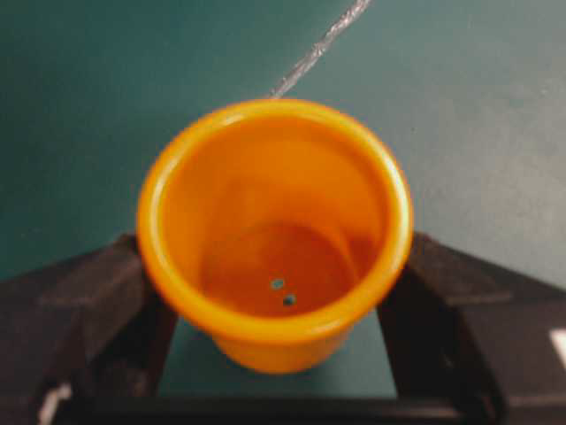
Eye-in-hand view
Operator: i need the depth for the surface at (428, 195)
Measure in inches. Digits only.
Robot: 6.6
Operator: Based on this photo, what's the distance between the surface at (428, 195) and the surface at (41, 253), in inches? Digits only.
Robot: 4.6
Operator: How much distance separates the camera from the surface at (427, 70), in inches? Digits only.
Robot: 7.2
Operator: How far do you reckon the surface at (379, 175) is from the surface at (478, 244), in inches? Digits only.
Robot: 2.5
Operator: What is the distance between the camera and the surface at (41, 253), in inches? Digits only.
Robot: 6.5
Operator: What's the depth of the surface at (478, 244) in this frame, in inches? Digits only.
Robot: 6.4
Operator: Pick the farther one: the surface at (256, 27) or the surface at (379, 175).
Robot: surface at (256, 27)
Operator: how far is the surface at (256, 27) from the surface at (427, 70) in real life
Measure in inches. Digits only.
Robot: 2.3
